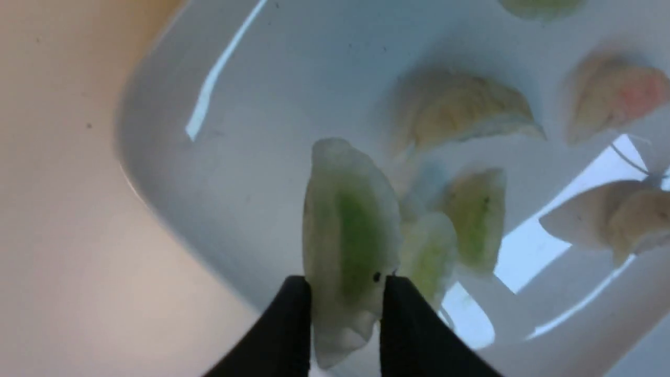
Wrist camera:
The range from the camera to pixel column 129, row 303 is 7.4 in.
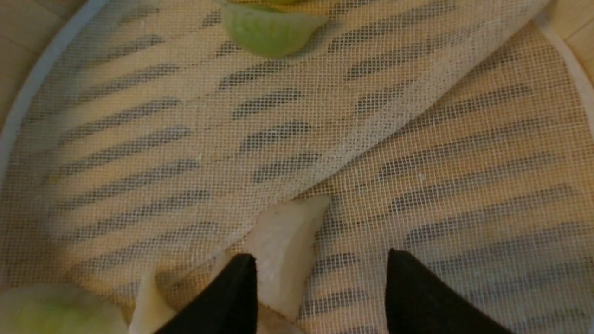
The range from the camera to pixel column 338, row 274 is 6.5 in.
